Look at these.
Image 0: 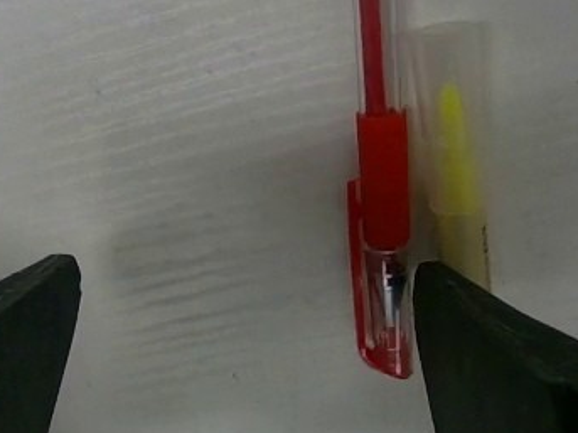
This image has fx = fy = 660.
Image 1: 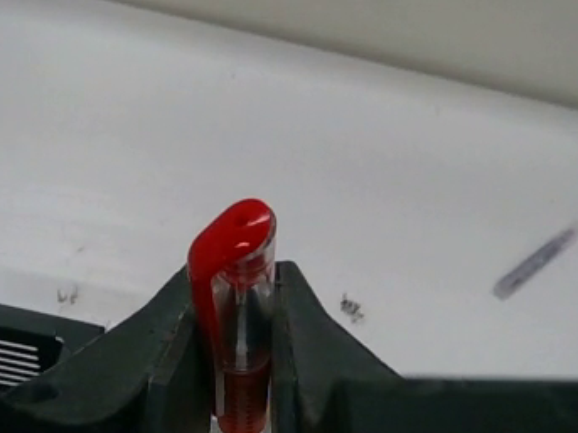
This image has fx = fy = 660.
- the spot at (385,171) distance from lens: 21.9 in
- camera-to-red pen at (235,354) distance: 4.6 in
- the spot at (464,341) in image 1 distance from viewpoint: 19.4 in
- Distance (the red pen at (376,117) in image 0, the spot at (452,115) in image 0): 0.7 in
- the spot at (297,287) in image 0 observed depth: 6.3 in
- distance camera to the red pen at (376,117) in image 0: 5.3 in
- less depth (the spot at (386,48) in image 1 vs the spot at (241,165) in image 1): The spot at (241,165) in image 1
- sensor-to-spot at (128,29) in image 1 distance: 22.3 in
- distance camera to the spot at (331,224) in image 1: 20.3 in
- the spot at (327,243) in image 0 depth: 6.1 in
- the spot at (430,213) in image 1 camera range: 21.5 in
